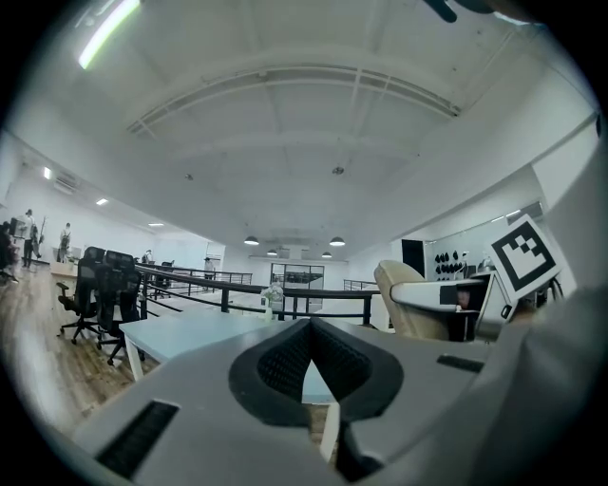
Pick the nearer of the spot at (189, 322) and the spot at (418, 153). Return JSON.
=> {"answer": "spot at (189, 322)"}
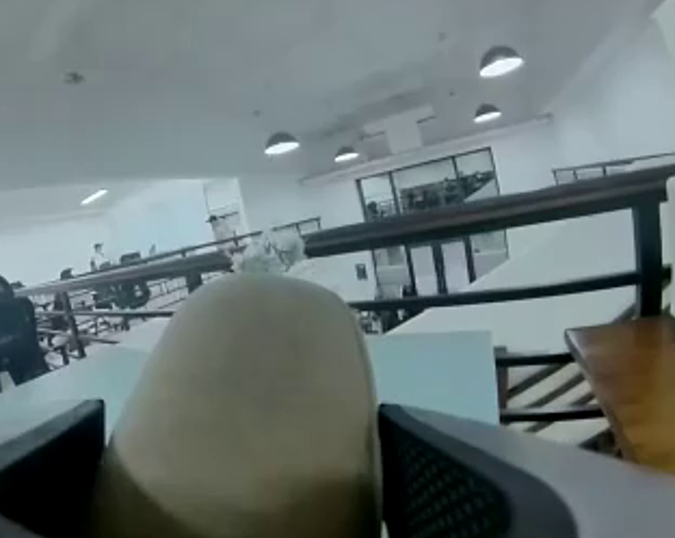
Pick the nearer of the spot at (433, 266) and the spot at (94, 281). Return JSON.
=> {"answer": "spot at (94, 281)"}
